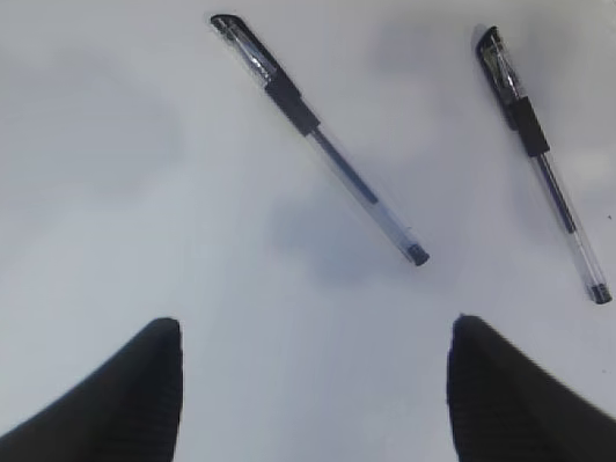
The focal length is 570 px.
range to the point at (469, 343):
10.5 cm
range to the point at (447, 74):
28.4 cm
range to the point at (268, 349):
26.3 cm
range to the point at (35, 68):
24.5 cm
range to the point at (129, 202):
25.2 cm
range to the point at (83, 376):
24.7 cm
